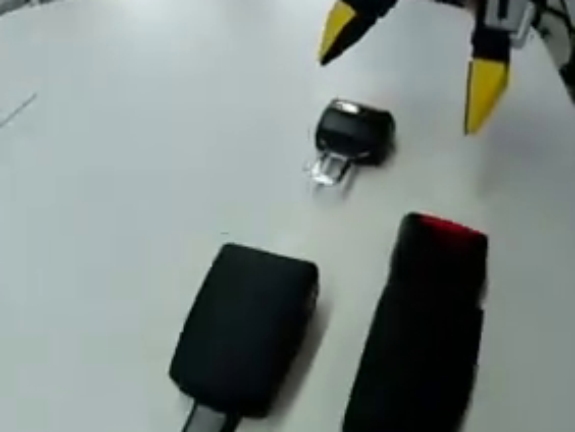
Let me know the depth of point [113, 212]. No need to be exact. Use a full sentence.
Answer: Point [113, 212] has a depth from the camera of 0.28 meters.
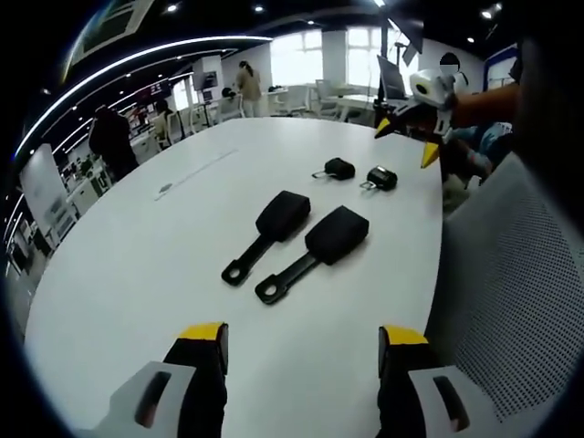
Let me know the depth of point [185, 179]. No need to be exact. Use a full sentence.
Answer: Point [185, 179] has a depth from the camera of 0.43 meters.
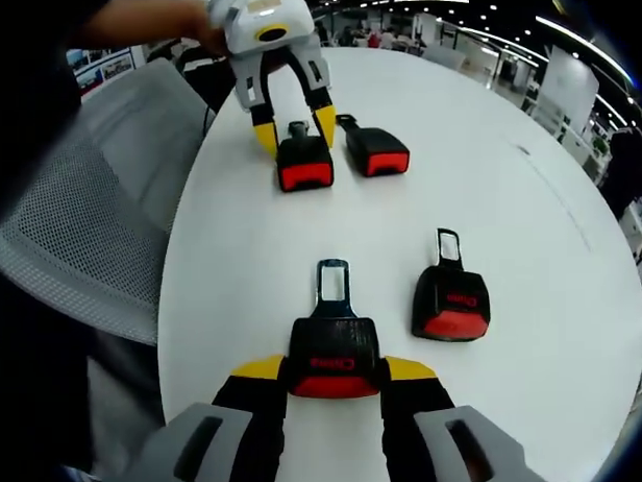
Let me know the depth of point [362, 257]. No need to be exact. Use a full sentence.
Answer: Point [362, 257] has a depth from the camera of 0.17 meters.
